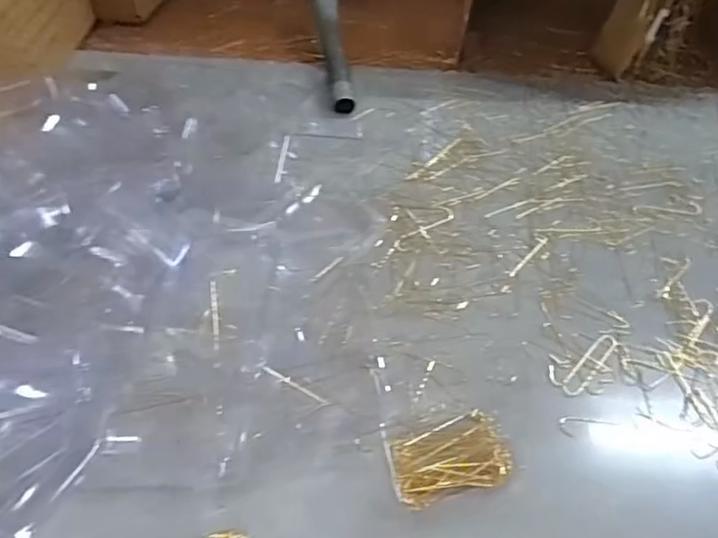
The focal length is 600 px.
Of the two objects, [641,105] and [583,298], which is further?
[641,105]

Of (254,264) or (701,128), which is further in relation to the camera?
(701,128)

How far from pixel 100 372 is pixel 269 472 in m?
0.13

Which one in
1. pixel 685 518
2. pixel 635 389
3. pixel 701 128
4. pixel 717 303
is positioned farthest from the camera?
pixel 701 128

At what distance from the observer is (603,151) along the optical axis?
574mm

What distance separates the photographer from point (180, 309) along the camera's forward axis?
1.457ft

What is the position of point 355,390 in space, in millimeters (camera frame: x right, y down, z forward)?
(-1, 82, 414)

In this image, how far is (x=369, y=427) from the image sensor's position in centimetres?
39.8

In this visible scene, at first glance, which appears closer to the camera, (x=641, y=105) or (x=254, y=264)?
(x=254, y=264)

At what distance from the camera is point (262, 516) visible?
36.6 centimetres

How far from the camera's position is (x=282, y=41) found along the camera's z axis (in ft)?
2.45

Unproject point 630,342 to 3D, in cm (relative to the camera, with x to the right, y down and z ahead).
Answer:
(20.5, 5.5, 43.1)

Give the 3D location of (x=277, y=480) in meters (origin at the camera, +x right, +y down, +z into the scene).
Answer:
(-0.047, 0.128, 0.380)

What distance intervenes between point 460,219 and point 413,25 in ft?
1.27

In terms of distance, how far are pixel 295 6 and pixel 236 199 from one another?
443mm

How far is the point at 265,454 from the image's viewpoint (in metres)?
0.39

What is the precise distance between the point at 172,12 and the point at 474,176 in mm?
488

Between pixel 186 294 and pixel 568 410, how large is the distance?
0.922 feet

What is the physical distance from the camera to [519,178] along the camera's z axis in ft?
1.82

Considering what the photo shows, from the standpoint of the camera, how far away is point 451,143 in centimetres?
58.9

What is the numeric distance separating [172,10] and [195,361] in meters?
0.56

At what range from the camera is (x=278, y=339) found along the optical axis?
43.2 cm

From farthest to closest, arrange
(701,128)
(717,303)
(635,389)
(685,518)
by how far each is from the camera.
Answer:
(701,128), (717,303), (635,389), (685,518)
